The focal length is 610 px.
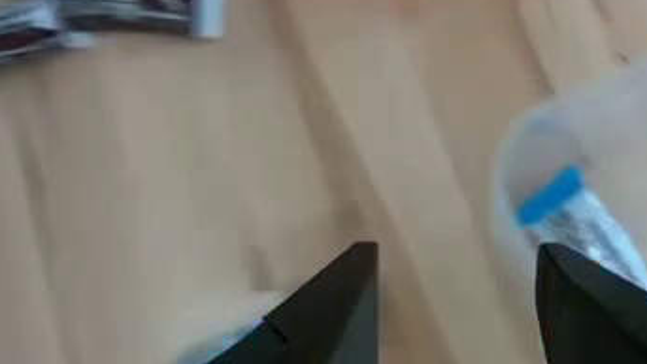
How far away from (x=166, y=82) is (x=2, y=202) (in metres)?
0.084

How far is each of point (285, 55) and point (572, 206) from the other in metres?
0.142

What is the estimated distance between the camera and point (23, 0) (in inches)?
11.65

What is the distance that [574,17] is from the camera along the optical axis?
0.892 feet

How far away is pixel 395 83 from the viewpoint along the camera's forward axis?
0.274m

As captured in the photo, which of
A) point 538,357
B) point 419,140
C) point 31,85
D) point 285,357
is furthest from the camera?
point 31,85

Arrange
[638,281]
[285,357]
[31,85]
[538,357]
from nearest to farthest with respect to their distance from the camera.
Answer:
1. [285,357]
2. [638,281]
3. [538,357]
4. [31,85]

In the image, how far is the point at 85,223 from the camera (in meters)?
0.275

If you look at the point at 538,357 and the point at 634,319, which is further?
the point at 538,357

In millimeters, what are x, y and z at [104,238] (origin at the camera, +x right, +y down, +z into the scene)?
(-90, 24, 273)

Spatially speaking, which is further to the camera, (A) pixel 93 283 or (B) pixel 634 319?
(A) pixel 93 283

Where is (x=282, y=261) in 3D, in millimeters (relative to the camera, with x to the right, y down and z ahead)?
(-16, 33, 263)

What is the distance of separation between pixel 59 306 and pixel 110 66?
0.105 meters

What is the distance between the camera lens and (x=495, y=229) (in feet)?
0.838

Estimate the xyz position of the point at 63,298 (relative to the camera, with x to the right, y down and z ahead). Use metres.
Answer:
(-0.105, 0.048, 0.270)

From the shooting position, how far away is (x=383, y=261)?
0.849ft

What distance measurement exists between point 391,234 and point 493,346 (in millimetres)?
63

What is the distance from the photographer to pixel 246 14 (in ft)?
0.946

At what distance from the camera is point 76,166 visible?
281 millimetres

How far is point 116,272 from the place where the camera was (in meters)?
0.270

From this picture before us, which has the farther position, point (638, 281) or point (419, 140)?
point (419, 140)

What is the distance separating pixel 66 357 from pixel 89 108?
105mm

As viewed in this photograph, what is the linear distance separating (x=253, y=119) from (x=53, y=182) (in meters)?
0.088
